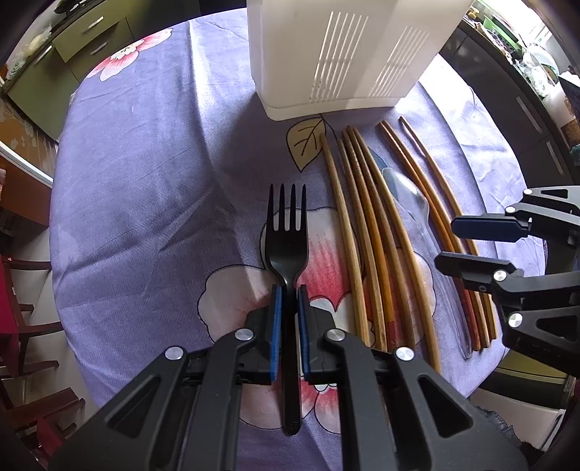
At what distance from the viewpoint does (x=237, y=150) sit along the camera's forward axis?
0.483ft

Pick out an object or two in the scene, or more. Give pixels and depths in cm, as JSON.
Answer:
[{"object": "white slotted utensil holder", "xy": [344, 54], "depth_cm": 9.8}, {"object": "worktop", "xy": [145, 181], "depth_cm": 13.8}, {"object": "black plastic fork", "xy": [288, 232], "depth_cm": 13.2}]

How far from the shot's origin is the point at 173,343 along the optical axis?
11.9cm

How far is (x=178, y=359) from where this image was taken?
0.203 feet

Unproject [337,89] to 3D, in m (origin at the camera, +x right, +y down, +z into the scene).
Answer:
(0.035, -0.105, 0.131)

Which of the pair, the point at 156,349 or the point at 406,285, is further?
the point at 406,285

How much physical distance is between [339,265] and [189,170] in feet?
0.395

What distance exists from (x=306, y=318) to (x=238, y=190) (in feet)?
0.303

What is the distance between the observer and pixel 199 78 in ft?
0.528

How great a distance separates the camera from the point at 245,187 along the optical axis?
142 millimetres

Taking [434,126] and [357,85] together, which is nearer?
[357,85]

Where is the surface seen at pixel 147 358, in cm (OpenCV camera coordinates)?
(-9.6, 8.3, 11.4)

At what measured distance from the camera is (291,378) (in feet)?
0.329

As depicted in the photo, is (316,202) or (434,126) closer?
(316,202)

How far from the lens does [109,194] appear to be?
5.26 inches

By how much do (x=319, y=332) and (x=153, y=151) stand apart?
170 millimetres

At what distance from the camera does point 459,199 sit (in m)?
0.159

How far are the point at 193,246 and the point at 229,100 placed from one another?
0.404 ft
